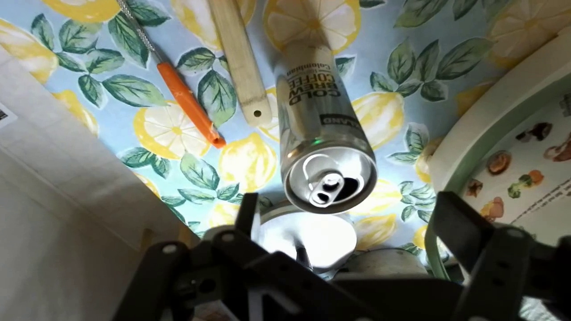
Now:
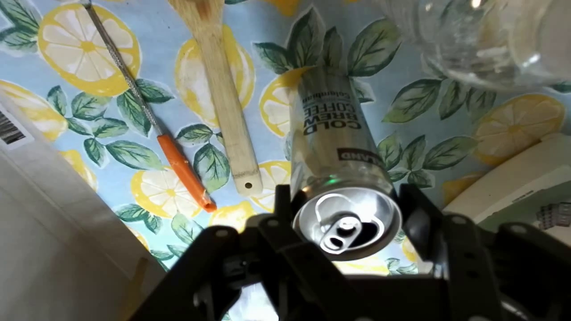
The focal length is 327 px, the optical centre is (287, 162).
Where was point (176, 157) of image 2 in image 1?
[179, 86]
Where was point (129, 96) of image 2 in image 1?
[121, 20]
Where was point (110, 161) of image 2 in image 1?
[109, 100]
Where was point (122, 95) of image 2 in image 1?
[113, 20]
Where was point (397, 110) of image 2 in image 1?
[409, 13]
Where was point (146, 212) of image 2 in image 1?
[153, 155]
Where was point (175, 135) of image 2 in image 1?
[175, 64]
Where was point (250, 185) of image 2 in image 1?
[259, 113]
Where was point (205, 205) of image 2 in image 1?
[214, 140]
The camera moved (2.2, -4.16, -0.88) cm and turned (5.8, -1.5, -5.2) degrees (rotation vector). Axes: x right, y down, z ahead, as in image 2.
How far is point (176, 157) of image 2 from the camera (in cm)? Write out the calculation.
In image 1: (179, 86)
Lens distortion: small
Corrected for the turn = (179, 86) rotated by (-5.8, 1.5, 5.2) degrees = (196, 112)
Shift in y = 112 − 157 = -45 px
Pixels from centre = 112 − 162 = -50 px
Depth = (focal length × move down − pixels from centre × move ahead) ÷ shift = (327 × (-4.16) − (-50) × (-0.88)) ÷ (-45) = (-1360.32 − 44) ÷ (-45) = -1404.32 ÷ (-45) = 31.2 cm
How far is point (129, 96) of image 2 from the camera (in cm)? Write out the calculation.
In image 1: (121, 20)
Lens distortion: small
Corrected for the turn = (121, 20) rotated by (-5.8, 1.5, 5.2) degrees = (149, 46)
Shift in y = 46 − 96 = -50 px
Pixels from centre = 46 − 162 = -116 px
Depth = (focal length × move down − pixels from centre × move ahead) ÷ shift = (327 × (-4.16) − (-116) × (-0.88)) ÷ (-50) = (-1360.32 − 102.08) ÷ (-50) = -1462.4 ÷ (-50) = 29.2 cm
